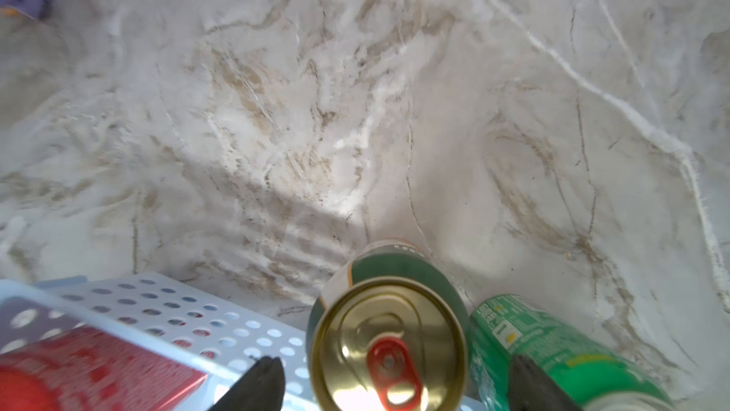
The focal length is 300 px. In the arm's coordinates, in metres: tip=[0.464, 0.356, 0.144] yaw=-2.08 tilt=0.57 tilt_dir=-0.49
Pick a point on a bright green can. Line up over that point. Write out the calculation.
Bright green can: pixel (512, 327)
Going straight down, the gripper lands at: (398, 361)
Error right in the picture ≈ 0.061 m
Error up in the picture ≈ -0.005 m, after correcting for the viewing angle (in raw pixels, the point is above the landing spot)
Picture right, in the arm's axes = (cos(yaw), sin(yaw)) = (cos(-2.08), sin(-2.08)) = (-0.487, -0.873)
Picture up, in the arm's axes = (-sin(yaw), cos(yaw)) = (0.873, -0.487)
Move = error right × picture right + error up × picture up = 0.061 × (-0.487, -0.873) + (-0.005) × (0.873, -0.487) = (-0.034, -0.051) m
New position = tip + move = (0.464, 0.356) + (-0.034, -0.051) = (0.430, 0.305) m
Length of the move = √((-0.034)² + (-0.051)²) = 0.061 m
Lined up before the move (within 0.02 m)? 0.061 ≥ 0.02, so no
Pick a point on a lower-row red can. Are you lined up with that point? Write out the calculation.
Lower-row red can: pixel (78, 393)
Going straight down, the gripper lands at: (398, 361)
Error right in the picture ≈ -0.125 m
Error up in the picture ≈ -0.017 m
Picture right, in the arm's axes = (cos(yaw), sin(yaw)) = (cos(-2.08), sin(-2.08)) = (-0.487, -0.873)
Picture up, in the arm's axes = (-sin(yaw), cos(yaw)) = (0.873, -0.487)
Move = error right × picture right + error up × picture up = -0.125 × (-0.487, -0.873) + (-0.017) × (0.873, -0.487) = (0.046, 0.117) m
New position = tip + move = (0.464, 0.356) + (0.046, 0.117) = (0.510, 0.473) m
Length of the move = √(0.046² + 0.117²) = 0.126 m
Lined up (within 0.02 m)? 0.126 ≥ 0.02, so no
